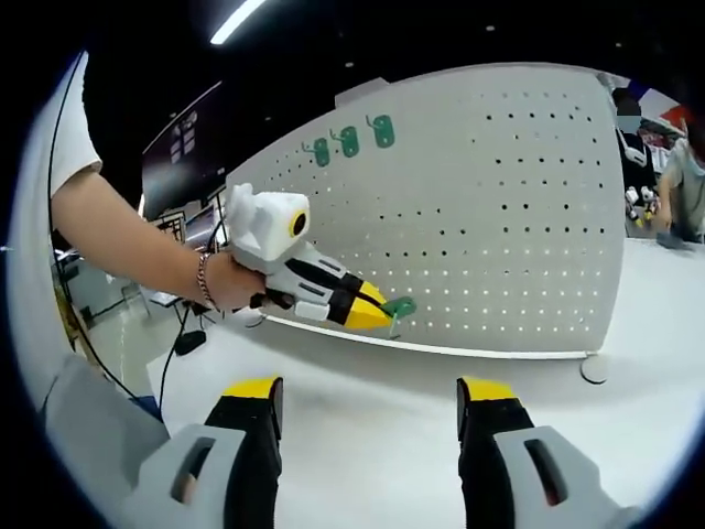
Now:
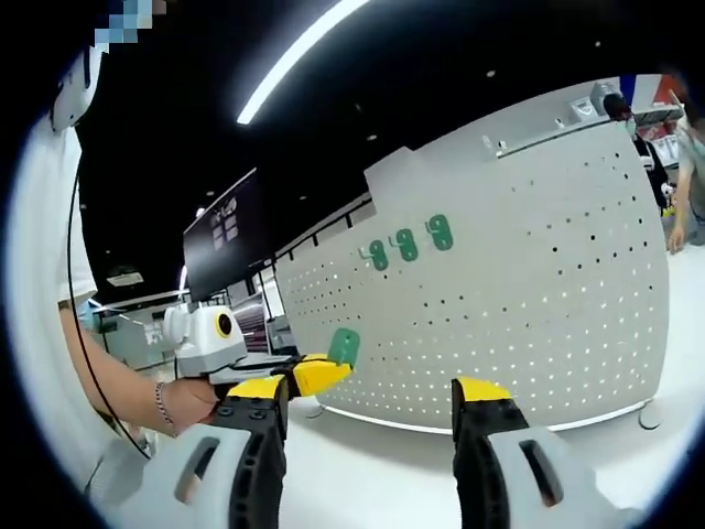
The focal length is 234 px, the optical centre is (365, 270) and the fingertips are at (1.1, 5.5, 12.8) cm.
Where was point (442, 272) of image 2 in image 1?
[381, 170]
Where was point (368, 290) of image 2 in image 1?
[308, 187]
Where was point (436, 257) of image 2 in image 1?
[377, 154]
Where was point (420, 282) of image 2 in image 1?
[359, 180]
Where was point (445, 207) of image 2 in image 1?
[392, 110]
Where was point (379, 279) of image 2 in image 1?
[320, 176]
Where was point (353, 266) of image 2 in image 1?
[297, 163]
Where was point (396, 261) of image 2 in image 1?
[337, 158]
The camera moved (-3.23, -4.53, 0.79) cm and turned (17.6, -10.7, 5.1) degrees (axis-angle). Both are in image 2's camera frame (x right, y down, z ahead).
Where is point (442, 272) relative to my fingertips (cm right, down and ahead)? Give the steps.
Match in image 1: (381, 170)
Lens distortion: too large to triangulate
Depth by eye ≈ 28.6 cm
Right of the camera ≈ 9.7 cm
Down from the camera ≈ 0.3 cm
From the fingertips = (right, down, depth) - fingertips = (9.7, 0.3, 28.6) - (1.1, 5.5, 12.8) = (8.6, -5.2, 15.8) cm
Would closing now pinch that exact spot? no
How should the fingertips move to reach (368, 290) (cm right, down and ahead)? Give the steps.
Match in image 1: (308, 187)
Lens distortion: too large to triangulate
Depth by eye ≈ 36.7 cm
Right of the camera = (x - centre x) × depth / focal length = (368 - 365) × 36.7 / 234 = 0.5 cm
Down from the camera = (y - centre y) × depth / focal length = (290 - 270) × 36.7 / 234 = 3.1 cm
From the fingertips = (right, down, depth) - fingertips = (0.5, 3.1, 36.7) - (1.1, 5.5, 12.8) = (-0.6, -2.4, 23.9) cm
Would closing now pinch that exact spot? no
